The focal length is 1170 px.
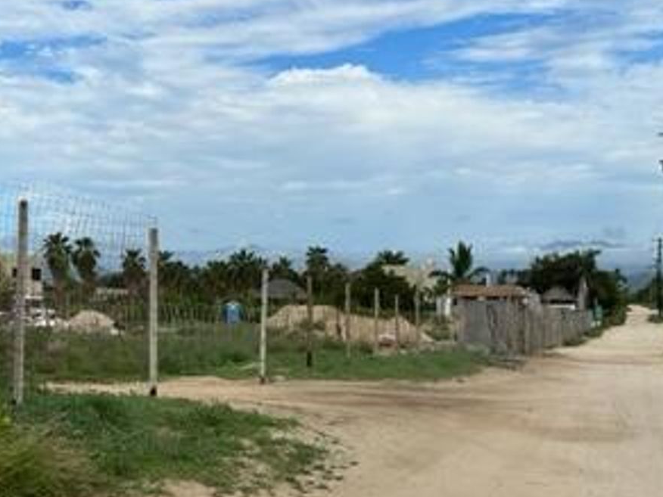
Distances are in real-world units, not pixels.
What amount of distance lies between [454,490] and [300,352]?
1947cm

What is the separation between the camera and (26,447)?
24.2 feet

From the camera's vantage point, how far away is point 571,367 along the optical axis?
35367 mm

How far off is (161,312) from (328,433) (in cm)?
589

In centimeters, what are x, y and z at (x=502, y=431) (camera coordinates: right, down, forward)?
(217, 234, 1510)

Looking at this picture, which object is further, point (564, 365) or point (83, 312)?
point (564, 365)

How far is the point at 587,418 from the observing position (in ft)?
58.2

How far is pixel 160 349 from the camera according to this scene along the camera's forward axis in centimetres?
2044

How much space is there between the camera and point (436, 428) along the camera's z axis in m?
14.7

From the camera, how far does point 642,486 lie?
1111cm

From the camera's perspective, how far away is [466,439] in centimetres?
1398

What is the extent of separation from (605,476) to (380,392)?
26.7 ft

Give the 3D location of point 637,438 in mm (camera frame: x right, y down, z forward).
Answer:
(3876, 2433, 15266)

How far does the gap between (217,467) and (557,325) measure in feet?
154

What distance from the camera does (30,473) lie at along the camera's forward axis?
7197mm

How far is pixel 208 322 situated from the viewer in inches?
892

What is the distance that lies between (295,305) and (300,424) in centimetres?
2908

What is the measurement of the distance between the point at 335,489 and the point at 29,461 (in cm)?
333

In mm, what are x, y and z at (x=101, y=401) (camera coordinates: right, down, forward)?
(-2190, 1460, 10967)
